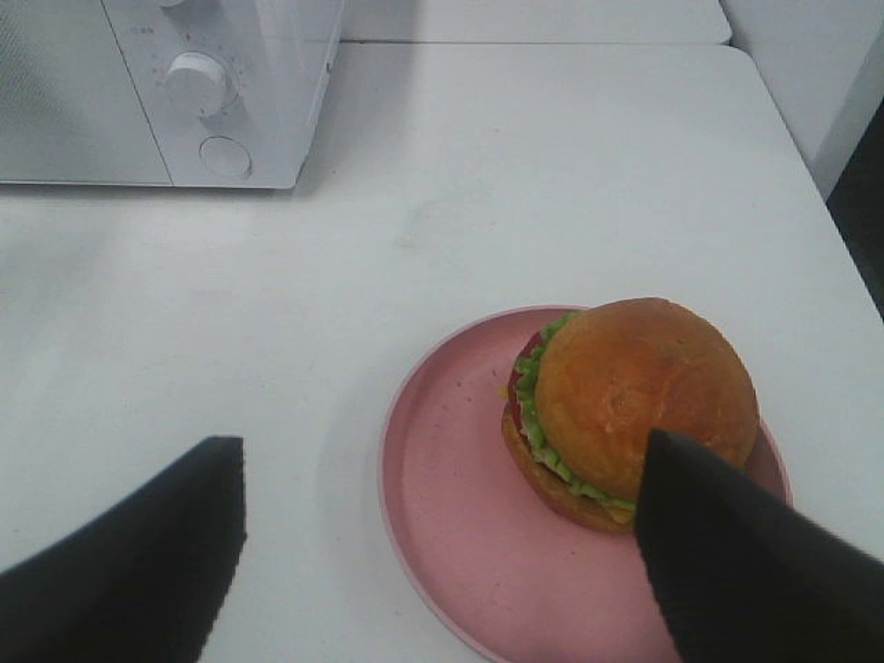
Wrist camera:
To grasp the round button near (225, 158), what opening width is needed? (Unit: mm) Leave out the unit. 35
